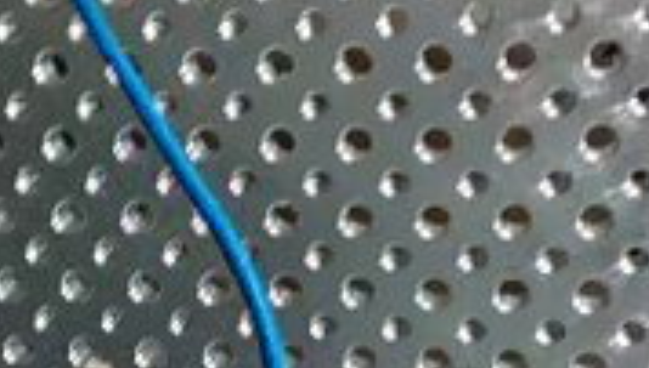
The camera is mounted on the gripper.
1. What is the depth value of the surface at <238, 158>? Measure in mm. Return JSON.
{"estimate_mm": 289}
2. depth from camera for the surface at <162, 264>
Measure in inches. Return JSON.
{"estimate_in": 12}
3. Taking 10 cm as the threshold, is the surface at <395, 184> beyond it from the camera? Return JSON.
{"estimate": true}
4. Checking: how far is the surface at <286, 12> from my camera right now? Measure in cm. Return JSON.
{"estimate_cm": 28}
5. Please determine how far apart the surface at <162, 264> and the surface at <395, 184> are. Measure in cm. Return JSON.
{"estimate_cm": 7}
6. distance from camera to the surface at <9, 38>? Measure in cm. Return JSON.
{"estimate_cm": 29}
